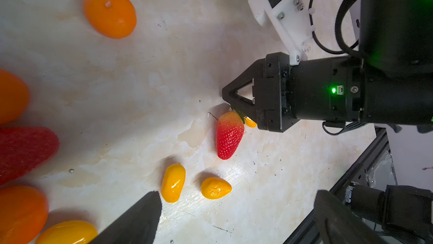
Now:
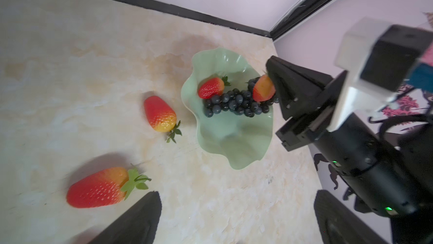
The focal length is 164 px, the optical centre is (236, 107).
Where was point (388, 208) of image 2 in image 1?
moved
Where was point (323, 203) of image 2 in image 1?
on the gripper
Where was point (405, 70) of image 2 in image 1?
moved
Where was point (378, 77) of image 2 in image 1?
moved
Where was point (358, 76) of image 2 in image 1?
moved
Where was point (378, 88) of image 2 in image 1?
moved
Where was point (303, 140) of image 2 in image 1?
moved
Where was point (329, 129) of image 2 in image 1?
moved
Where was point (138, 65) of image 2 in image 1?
out of view
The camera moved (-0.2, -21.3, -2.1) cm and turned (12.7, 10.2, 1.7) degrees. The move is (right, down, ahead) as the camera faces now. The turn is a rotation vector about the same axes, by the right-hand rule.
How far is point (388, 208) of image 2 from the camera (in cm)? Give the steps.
Match in image 1: it moved, so can't triangulate
Estimated depth ≈ 16.6 cm
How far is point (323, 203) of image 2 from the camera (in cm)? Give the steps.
Match in image 1: it moves with the camera, so can't triangulate
Estimated depth ≈ 8.4 cm
